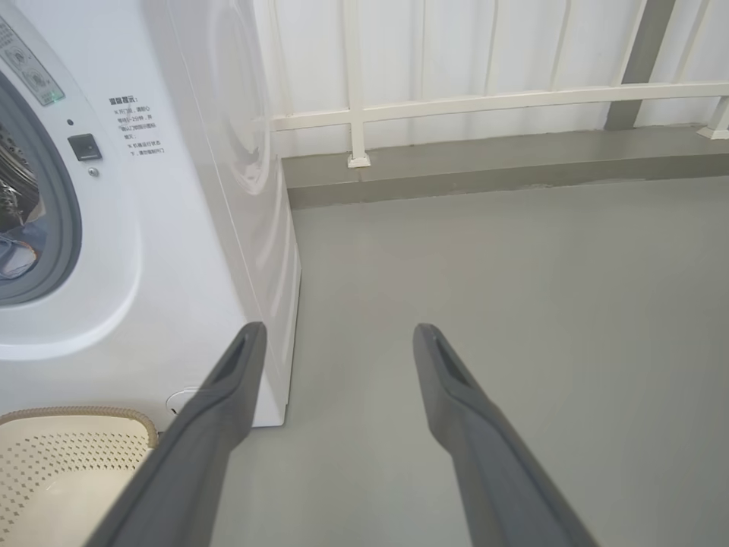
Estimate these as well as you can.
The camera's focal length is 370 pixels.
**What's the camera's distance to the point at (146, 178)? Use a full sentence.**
Along the camera's viewing axis, the point at (146, 178) is 31.8 centimeters out.

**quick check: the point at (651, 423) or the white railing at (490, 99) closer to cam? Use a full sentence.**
Of the point at (651, 423) and the white railing at (490, 99), the camera is closer to the point at (651, 423).

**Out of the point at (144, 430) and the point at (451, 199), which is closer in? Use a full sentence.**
The point at (144, 430) and the point at (451, 199) differ in depth, and the closer of them is the point at (144, 430).

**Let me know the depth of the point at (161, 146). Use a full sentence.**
The z-distance from the camera to the point at (161, 146) is 30.4 centimeters.

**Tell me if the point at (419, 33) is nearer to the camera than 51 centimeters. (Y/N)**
N.

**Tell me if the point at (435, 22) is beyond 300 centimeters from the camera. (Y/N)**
N.

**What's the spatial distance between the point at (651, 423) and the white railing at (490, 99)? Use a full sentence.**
distance from the point at (651, 423) to the white railing at (490, 99) is roughly 99.9 centimeters

